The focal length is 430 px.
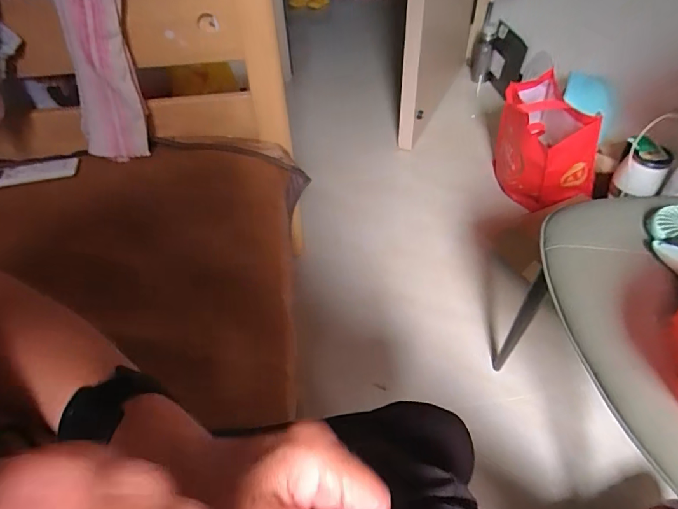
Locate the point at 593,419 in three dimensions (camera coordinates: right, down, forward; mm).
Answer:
(459, 297, 783)

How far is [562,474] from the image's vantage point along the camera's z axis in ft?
2.51

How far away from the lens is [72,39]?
71.1cm

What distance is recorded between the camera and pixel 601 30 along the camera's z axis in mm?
1179

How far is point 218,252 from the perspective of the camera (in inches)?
27.49

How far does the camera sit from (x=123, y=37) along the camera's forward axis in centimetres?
73.4

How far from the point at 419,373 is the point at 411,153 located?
823 millimetres

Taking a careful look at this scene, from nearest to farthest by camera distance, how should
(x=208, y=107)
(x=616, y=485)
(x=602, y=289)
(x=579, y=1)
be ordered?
(x=602, y=289) < (x=616, y=485) < (x=208, y=107) < (x=579, y=1)

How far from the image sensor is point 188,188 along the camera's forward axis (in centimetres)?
78.8

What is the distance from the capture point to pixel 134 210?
76.5 centimetres

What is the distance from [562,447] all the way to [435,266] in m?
0.45

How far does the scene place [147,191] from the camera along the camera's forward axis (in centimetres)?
79.3

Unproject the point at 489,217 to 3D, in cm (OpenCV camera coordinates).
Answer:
(42.8, -10.4, 123.5)

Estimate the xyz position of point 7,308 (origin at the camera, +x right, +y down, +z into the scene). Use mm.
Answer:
(-197, 32, 259)

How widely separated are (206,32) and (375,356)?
2.359 feet

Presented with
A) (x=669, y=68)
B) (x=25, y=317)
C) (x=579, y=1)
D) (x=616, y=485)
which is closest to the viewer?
(x=25, y=317)

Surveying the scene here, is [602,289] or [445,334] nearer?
[602,289]

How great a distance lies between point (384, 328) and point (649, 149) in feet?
2.42

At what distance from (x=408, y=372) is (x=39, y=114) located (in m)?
0.90

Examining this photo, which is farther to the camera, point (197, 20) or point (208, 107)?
point (208, 107)

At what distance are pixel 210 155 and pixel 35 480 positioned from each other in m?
0.82

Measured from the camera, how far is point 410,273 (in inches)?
41.39

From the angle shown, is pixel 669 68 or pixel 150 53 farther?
pixel 669 68
